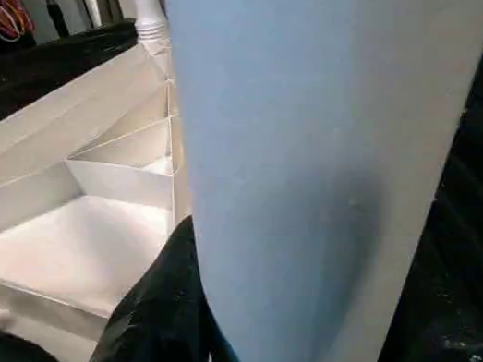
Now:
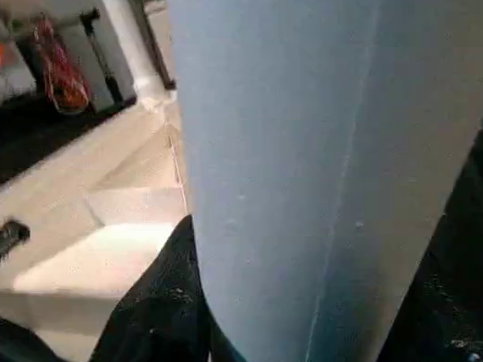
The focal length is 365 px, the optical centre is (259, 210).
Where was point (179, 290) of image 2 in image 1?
on the gripper
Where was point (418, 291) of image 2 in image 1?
on the gripper
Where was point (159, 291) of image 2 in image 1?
on the gripper
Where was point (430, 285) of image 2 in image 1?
on the gripper
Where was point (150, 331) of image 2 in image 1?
on the gripper
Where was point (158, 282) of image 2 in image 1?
on the gripper
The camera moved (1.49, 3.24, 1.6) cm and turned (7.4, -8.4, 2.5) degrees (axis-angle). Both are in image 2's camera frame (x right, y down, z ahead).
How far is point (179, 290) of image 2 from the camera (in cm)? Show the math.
Same point in image 1: it moves with the camera, so can't triangulate
Depth: about 6.9 cm
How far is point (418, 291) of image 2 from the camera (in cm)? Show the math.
Same point in image 1: it moves with the camera, so can't triangulate
Depth: about 7.0 cm
